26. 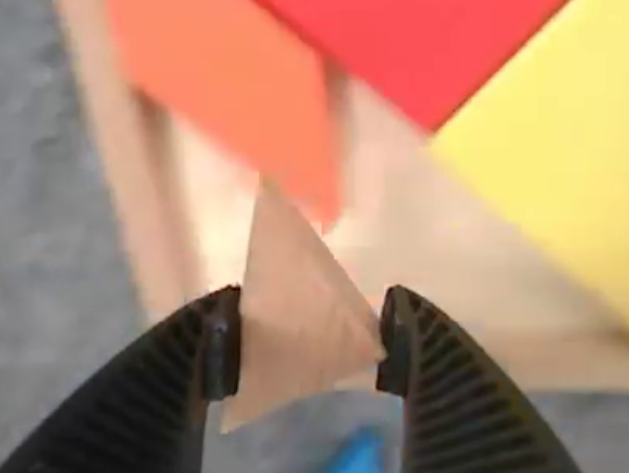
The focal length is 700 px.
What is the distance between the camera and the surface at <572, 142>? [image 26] The depth of the surface at <572, 142> is 12.2 cm.
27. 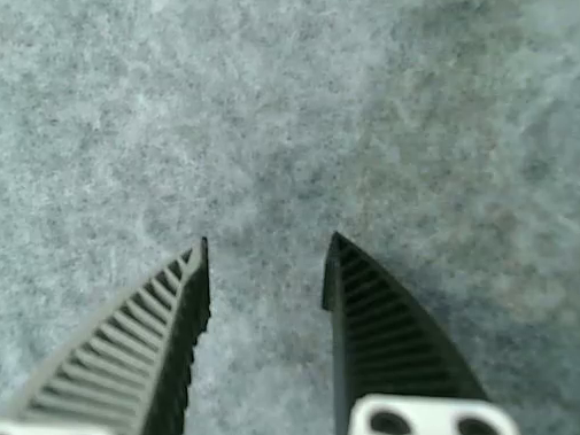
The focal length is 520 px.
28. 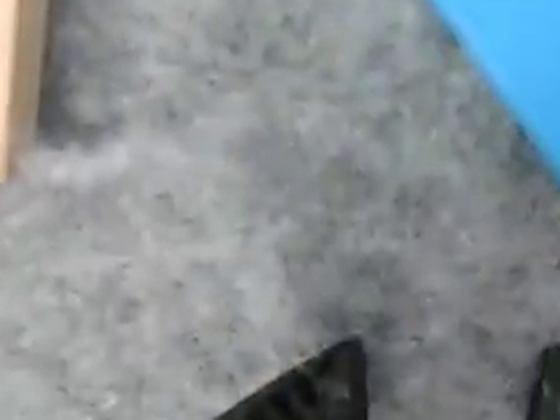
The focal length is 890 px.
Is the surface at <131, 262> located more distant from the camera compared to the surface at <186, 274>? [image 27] yes
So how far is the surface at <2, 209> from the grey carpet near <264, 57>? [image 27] Going straight from the surface at <2, 209> to the grey carpet near <264, 57> covers 8.5 cm.
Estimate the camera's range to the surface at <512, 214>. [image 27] The range from the camera to the surface at <512, 214> is 13.1 cm.
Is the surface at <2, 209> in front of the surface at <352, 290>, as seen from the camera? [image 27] no
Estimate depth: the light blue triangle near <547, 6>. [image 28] The camera sees the light blue triangle near <547, 6> at a depth of 9.2 cm.
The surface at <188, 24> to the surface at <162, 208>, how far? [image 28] The distance from the surface at <188, 24> to the surface at <162, 208> is 2.3 cm.
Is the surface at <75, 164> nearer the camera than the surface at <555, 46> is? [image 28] no
